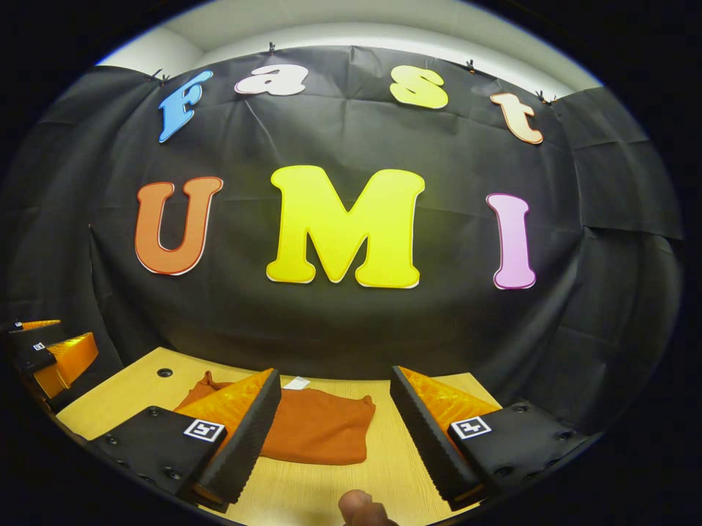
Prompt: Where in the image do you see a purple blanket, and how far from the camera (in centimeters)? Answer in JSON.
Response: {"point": null, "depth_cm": null}

Prompt: Can you see a white tag? Answer in JSON.
Response: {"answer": true}

Prompt: Which object, the spot at pixel column 360, row 226 or the spot at pixel column 455, row 371, has more distance to the camera? Answer in JSON.
Response: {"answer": "spot at pixel column 455, row 371"}

Prompt: Find the distance between the spot at pixel column 373, row 401 and the camera. Report lengths in centimeters. Answer in JSON.
Response: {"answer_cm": 55.2}

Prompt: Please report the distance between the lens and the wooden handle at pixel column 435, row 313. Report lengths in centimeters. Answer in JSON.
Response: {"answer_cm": null}

